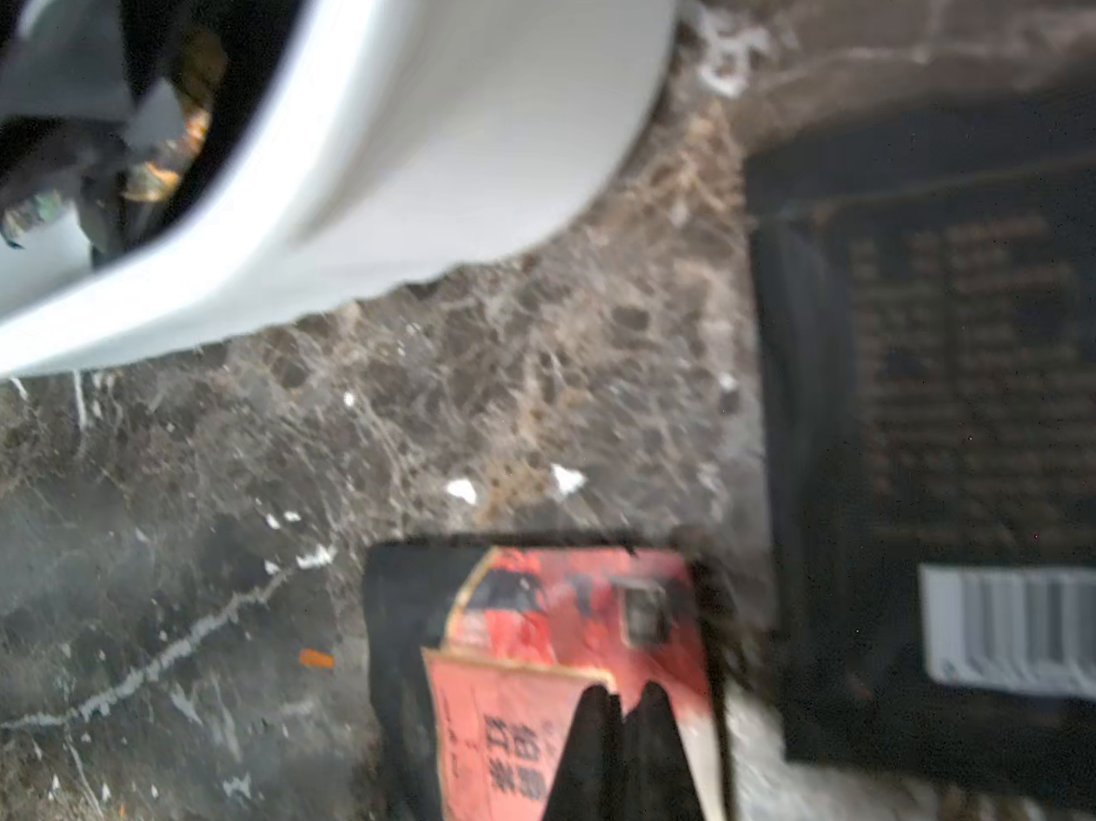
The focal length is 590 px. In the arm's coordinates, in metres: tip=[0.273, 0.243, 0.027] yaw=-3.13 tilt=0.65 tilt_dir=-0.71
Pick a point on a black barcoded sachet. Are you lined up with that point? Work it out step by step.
Black barcoded sachet: pixel (1054, 468)
Going straight down, the gripper lands at: (652, 667)
Offset right in the image ~ 0.057 m
Offset up in the image ~ 0.041 m
Image right, in the arm's axes = (cos(yaw), sin(yaw)) = (cos(-3.13), sin(-3.13)) = (-1.000, -0.012)
Image up, in the arm's axes = (-sin(yaw), cos(yaw)) = (0.012, -1.000)
Move = offset right * image right + offset up * image up = 0.057 * (-1.000, -0.012) + 0.041 * (0.012, -1.000) = (-0.057, -0.042) m
Target = tip + move = (0.273, 0.243) + (-0.057, -0.042) = (0.216, 0.201) m
Distance to move = sqrt((-0.057)**2 + (-0.042)**2) = 0.071 m
Lined up (within 0.02 m)? 0.071 >= 0.02, so no
